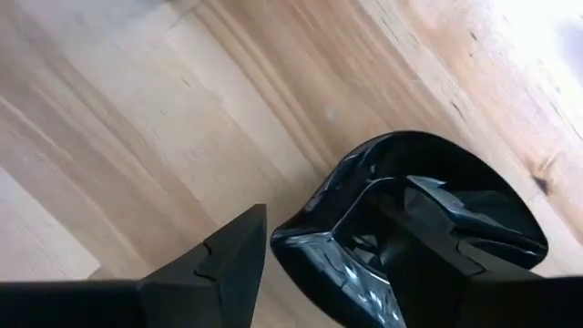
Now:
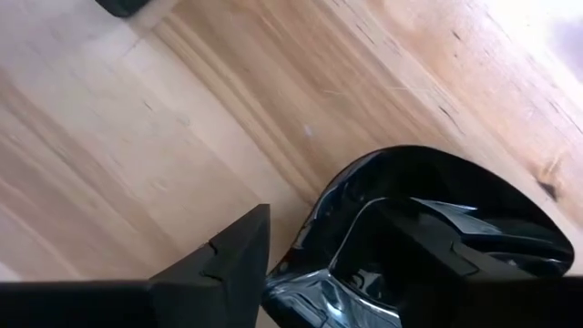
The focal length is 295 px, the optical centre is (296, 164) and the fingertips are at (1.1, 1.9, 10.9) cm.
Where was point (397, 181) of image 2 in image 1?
[405, 164]
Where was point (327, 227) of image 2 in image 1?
[339, 197]
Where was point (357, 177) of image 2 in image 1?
[367, 157]
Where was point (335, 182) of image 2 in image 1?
[347, 160]
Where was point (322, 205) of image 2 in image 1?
[333, 179]
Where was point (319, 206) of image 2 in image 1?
[330, 180]
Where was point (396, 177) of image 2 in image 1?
[405, 160]
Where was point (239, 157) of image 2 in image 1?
[264, 133]
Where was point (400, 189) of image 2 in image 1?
[407, 170]
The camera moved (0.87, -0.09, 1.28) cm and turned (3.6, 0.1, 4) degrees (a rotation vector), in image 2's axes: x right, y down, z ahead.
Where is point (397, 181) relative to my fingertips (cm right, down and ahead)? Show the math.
Same point in image 1: (405, 164)
Lens distortion: small
With the camera's turn undone = (405, 164) rotated by (-3.6, -0.1, -4) degrees = (405, 175)
Parallax in x = 405 - 397 = 8 px, too small to triangulate
Depth: about 11.1 cm
Right of the camera = (x - centre x) * depth / focal length = (397 - 296) * 11.1 / 295 = 3.8 cm
Down from the camera = (y - centre y) * depth / focal length = (181 - 164) * 11.1 / 295 = 0.6 cm
From the fingertips = (right, down, depth) - fingertips = (3.8, 0.6, 11.1) - (1.1, 1.9, 10.9) = (2.7, -1.3, 0.2) cm
Would closing now pinch that exact spot? maybe
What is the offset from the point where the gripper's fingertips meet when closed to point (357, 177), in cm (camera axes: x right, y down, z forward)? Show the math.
Same point in image 1: (367, 157)
Lens distortion: small
With the camera's turn undone = (367, 157) rotated by (-3.6, -0.1, -4) degrees = (366, 171)
Parallax in x = 366 - 357 = 9 px, too small to triangulate
Depth: about 11.0 cm
Right of the camera = (x - centre x) * depth / focal length = (357 - 296) * 11.0 / 295 = 2.3 cm
Down from the camera = (y - centre y) * depth / focal length = (177 - 164) * 11.0 / 295 = 0.5 cm
From the fingertips = (right, down, depth) - fingertips = (2.3, 0.5, 11.0) - (1.1, 1.9, 10.9) = (1.2, -1.4, 0.1) cm
Would closing now pinch that exact spot? maybe
